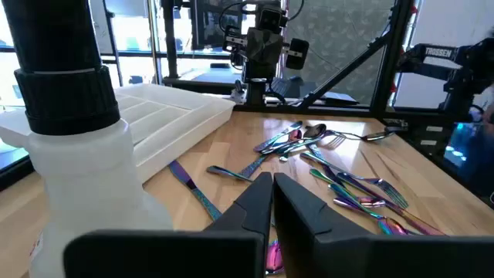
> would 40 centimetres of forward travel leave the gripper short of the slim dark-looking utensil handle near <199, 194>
Nope
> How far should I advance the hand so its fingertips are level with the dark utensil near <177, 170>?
0.300 metres
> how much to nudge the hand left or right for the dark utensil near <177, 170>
Left by 0.137 metres
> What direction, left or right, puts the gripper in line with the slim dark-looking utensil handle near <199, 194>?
Left
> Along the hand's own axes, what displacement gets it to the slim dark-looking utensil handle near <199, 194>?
Left by 0.087 metres, down by 0.149 metres, forward by 0.233 metres
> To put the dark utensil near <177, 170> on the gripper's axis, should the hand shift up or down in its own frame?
Down
